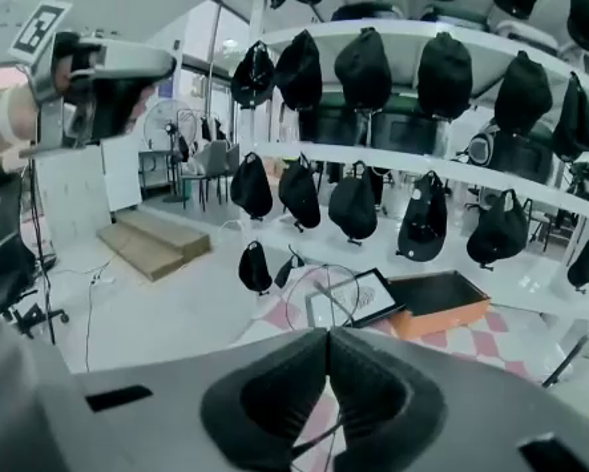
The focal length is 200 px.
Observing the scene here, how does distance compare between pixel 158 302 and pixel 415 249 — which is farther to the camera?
pixel 158 302

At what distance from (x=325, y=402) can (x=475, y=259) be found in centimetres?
62.5

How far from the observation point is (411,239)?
560 mm

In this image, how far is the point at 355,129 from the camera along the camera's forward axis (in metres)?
0.71

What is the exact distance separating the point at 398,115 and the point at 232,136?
530.7cm

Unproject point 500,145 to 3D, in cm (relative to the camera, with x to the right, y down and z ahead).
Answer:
(68.7, -31.3, 42.9)

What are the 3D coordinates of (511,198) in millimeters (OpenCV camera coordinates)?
(607, -106, 366)

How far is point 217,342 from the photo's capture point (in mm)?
1111

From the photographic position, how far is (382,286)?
0.42 meters

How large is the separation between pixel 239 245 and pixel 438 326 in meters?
1.93

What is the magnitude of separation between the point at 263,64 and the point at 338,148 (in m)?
0.41

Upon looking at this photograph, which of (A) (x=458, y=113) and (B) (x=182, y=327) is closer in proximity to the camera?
(A) (x=458, y=113)

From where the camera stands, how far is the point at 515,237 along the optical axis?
340mm

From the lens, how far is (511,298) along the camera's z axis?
48.6 cm

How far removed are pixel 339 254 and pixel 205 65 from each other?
5.30 meters

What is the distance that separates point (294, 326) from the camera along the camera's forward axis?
42.3 cm

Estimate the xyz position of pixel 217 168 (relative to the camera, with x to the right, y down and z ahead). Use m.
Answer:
(-0.960, -0.820, 2.371)

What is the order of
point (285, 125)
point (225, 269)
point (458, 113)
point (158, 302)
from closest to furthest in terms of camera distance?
1. point (458, 113)
2. point (285, 125)
3. point (158, 302)
4. point (225, 269)

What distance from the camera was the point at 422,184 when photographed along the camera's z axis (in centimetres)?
48.8

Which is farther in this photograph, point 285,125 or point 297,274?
point 285,125

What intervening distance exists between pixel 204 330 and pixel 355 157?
1290mm

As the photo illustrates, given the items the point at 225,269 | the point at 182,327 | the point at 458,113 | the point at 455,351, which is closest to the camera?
the point at 455,351

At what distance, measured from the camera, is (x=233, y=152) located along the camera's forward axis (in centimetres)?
255.1
